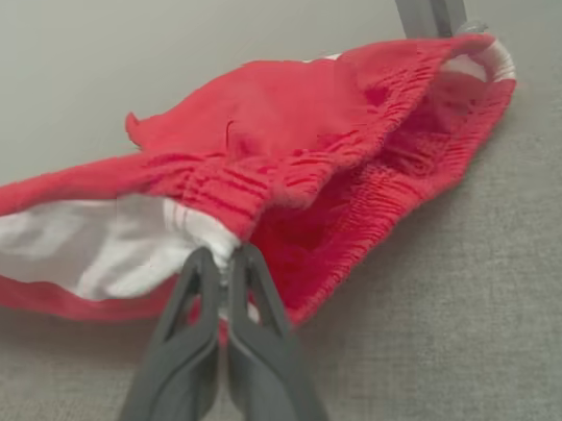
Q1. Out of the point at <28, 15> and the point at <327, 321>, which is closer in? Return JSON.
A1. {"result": "point at <327, 321>"}

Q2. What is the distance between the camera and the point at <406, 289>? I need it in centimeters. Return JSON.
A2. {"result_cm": 17.9}

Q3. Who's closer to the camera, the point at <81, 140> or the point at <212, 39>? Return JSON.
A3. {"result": "point at <212, 39>"}

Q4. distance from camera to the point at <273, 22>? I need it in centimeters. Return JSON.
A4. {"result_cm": 63.3}

